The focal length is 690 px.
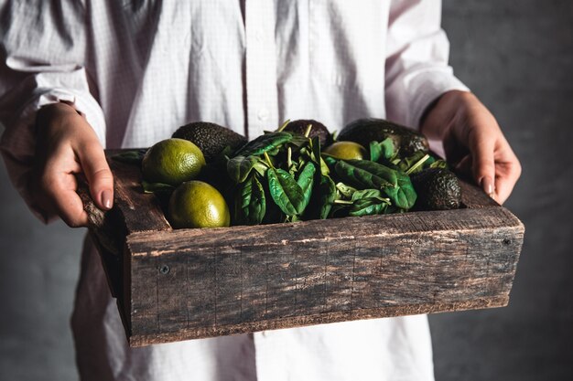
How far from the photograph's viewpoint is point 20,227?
1764 millimetres

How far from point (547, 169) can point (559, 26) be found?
407mm

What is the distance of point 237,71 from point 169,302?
0.51 metres

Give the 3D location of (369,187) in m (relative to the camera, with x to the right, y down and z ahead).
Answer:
(0.09, 0.00, 0.77)

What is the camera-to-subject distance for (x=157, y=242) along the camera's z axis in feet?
2.15

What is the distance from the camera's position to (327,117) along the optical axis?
45.6 inches

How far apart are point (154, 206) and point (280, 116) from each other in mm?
441

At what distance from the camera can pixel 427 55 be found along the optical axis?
1.24 meters

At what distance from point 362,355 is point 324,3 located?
574mm

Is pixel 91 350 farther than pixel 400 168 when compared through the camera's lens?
Yes

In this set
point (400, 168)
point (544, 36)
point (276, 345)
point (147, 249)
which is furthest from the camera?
point (544, 36)

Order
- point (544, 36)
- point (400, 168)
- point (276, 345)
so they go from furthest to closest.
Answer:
point (544, 36) → point (276, 345) → point (400, 168)

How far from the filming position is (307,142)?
82cm

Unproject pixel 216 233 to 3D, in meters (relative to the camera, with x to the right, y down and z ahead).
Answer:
(-0.07, 0.04, 0.68)

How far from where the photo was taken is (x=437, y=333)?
6.93 feet

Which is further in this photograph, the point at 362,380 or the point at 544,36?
the point at 544,36

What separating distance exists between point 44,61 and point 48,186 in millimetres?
388

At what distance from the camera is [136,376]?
1.10 metres

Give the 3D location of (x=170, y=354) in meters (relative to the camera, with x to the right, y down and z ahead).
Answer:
(-0.18, 0.25, 1.06)

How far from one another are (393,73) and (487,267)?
1.88ft

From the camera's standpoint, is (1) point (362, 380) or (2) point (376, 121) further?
(1) point (362, 380)

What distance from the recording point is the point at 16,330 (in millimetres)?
1828

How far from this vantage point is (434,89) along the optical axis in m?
1.12
